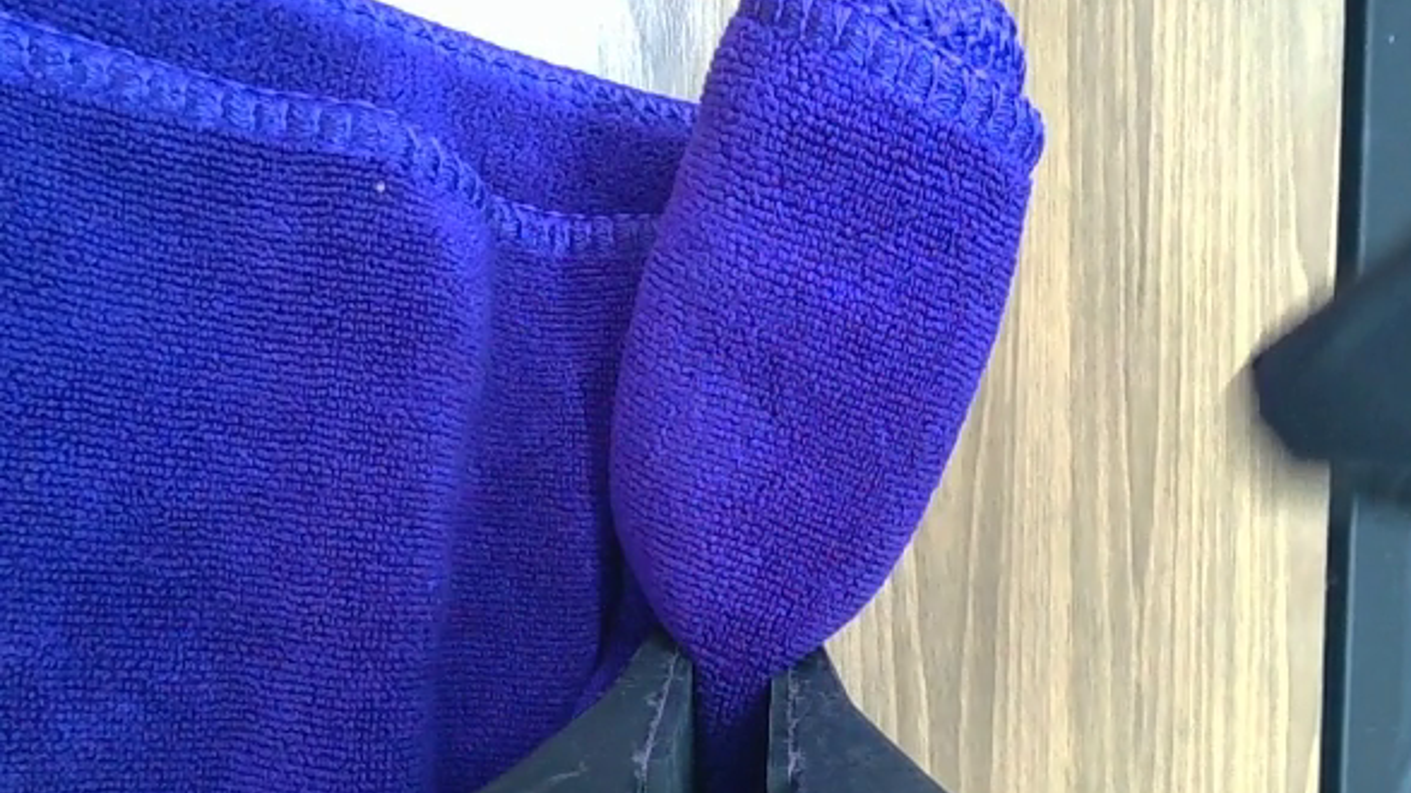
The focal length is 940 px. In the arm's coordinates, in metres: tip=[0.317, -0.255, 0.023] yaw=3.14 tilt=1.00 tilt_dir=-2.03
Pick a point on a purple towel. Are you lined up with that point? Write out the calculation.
Purple towel: at (402, 323)
Spot straight below the gripper: (699, 633)
Error right in the picture ≈ -0.050 m
Error up in the picture ≈ 0.045 m
Picture right, in the arm's axes = (cos(yaw), sin(yaw)) = (cos(3.14), sin(3.14)) = (-1.000, 0.002)
Picture up, in the arm's axes = (-sin(yaw), cos(yaw)) = (-0.002, -1.000)
Move = error right × picture right + error up × picture up = -0.050 × (-1.000, 0.002) + 0.045 × (-0.002, -1.000) = (0.050, -0.045) m
Goal = tip + move = (0.317, -0.255) + (0.050, -0.045) = (0.367, -0.300) m
Distance to move = √(0.050² + (-0.045)²) = 0.067 m
Lined up (within 0.02 m)? 0.067 ≥ 0.02, so no
